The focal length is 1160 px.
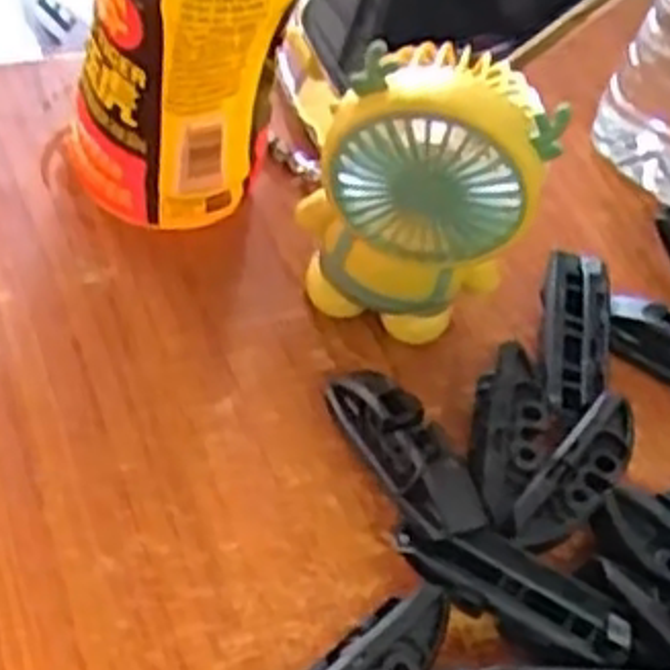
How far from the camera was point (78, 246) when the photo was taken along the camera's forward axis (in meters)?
0.409

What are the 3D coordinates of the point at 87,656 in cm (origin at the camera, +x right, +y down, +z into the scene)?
(-7.0, 9.1, 32.4)

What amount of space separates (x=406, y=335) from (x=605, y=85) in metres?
0.160

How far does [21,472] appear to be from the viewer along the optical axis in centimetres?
35.5

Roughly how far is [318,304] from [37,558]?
0.138 m

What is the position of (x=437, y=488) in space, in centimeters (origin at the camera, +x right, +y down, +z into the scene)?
(3.0, 4.6, 35.2)

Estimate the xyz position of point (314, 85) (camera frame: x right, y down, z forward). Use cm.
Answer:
(-0.9, -9.9, 45.9)

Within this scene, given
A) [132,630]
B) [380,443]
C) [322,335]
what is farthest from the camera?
[322,335]

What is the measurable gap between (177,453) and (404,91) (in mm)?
133

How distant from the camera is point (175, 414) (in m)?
0.376

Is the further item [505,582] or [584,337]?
[584,337]

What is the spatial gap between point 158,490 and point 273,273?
4.09 inches

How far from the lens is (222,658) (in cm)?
33.2

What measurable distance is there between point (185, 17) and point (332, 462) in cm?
14.9

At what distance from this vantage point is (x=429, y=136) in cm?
34.7

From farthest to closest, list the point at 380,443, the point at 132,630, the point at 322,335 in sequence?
the point at 322,335 > the point at 380,443 > the point at 132,630

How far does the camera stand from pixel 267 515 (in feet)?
1.193

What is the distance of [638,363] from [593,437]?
0.189ft

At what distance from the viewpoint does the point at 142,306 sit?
0.399 m

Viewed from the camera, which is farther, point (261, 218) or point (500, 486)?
point (261, 218)

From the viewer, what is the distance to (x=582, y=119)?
507 mm

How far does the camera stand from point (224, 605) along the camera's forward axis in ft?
1.125
